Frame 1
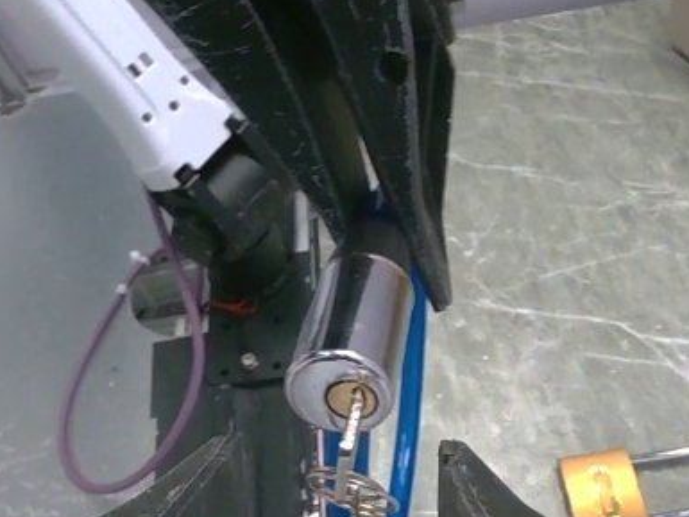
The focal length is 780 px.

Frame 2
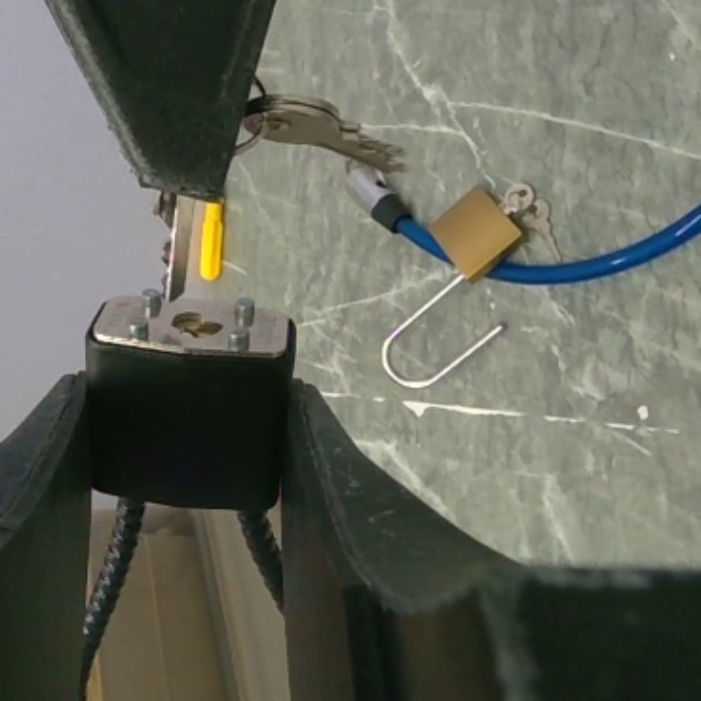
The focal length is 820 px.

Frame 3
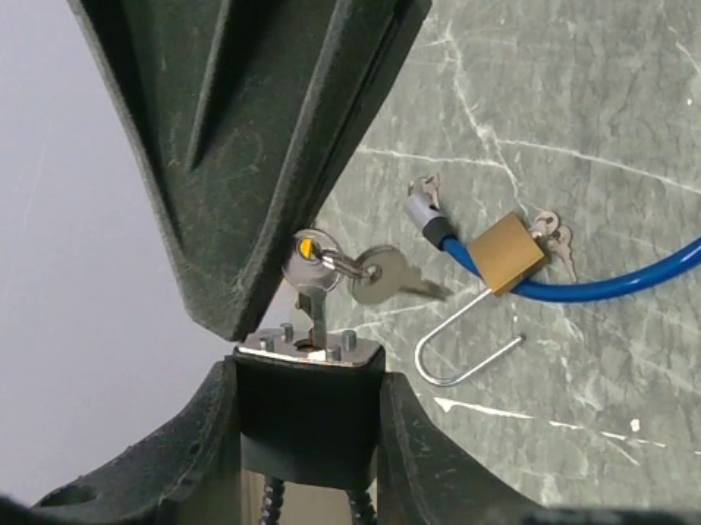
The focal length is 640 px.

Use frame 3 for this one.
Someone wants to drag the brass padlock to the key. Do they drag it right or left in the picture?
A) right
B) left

B)

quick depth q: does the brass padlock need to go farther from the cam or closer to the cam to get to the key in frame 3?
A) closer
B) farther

A)

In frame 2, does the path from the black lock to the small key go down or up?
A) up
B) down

A)

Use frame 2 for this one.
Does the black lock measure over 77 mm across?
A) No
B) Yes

A)

